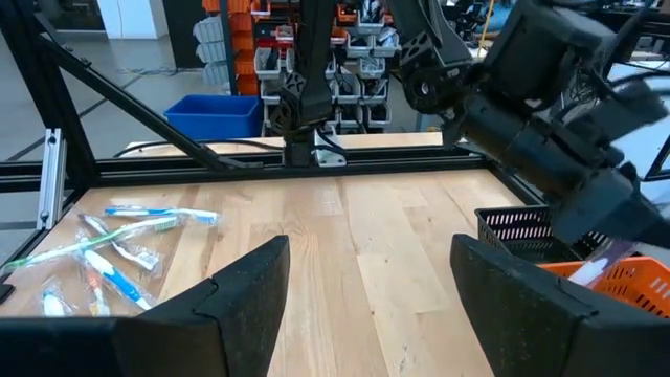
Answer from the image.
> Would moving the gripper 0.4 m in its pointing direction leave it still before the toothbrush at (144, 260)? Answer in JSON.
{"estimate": false}
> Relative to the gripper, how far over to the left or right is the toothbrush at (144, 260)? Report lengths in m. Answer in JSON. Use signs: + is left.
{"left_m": 0.255}
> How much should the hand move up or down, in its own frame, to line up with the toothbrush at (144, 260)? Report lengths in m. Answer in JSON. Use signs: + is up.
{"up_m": -0.179}
